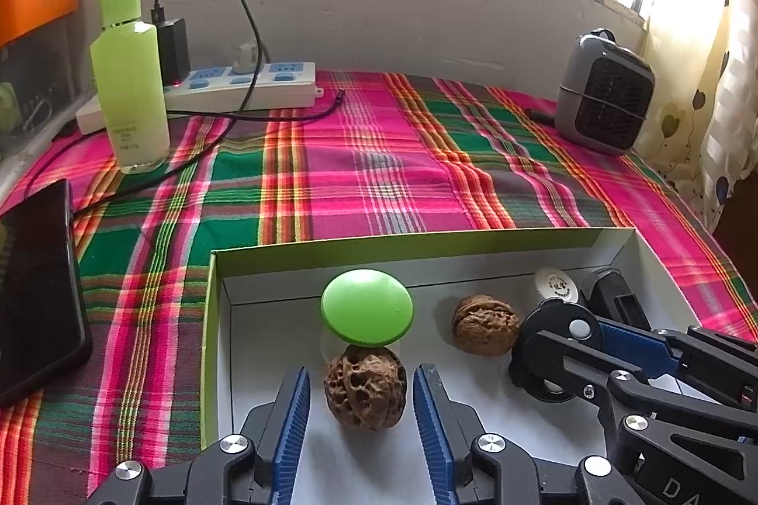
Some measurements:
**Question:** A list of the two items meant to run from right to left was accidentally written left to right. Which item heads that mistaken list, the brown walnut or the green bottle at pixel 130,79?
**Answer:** the green bottle

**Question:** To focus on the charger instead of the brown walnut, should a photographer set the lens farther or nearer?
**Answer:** farther

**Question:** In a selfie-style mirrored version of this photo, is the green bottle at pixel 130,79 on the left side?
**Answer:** no

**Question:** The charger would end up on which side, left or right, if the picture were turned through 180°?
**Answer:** right

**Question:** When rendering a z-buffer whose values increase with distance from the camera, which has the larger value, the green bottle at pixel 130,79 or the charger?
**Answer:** the charger

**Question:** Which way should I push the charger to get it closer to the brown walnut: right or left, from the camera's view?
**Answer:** right

